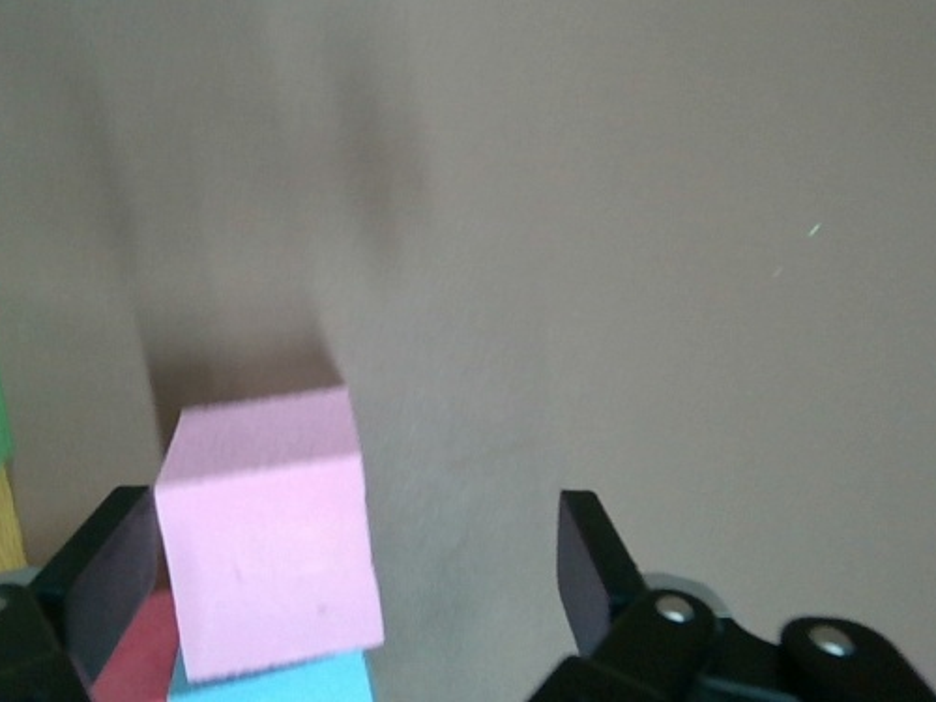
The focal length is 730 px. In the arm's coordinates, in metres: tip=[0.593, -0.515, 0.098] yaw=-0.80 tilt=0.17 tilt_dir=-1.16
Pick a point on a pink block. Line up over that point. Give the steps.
Pink block: at (259, 495)
Where the gripper would land: (344, 475)
Error right in the image ≈ -0.022 m
Error up in the image ≈ -0.002 m
Image right, in the arm's axes = (cos(yaw), sin(yaw)) = (cos(-0.80), sin(-0.80)) = (0.697, -0.717)
Image up, in the arm's axes = (-sin(yaw), cos(yaw)) = (0.717, 0.697)
Move = error right * image right + error up * image up = -0.022 * (0.697, -0.717) + (-0.002) * (0.717, 0.697) = (-0.017, 0.014) m
New position = tip + move = (0.593, -0.515) + (-0.017, 0.014) = (0.576, -0.501) m
Length of the move = sqrt((-0.017)^2 + 0.014^2) = 0.022 m
Lined up to begin with (within 0.02 m)? 0.022 >= 0.02, so no
